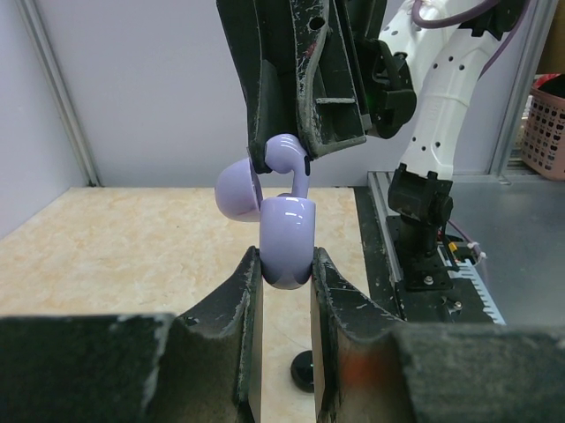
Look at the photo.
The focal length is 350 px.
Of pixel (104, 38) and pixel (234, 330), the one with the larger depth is pixel (104, 38).
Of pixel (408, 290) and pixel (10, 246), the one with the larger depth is pixel (10, 246).
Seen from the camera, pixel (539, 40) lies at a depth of 0.655 m.
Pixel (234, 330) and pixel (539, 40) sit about 0.844 m from each other.
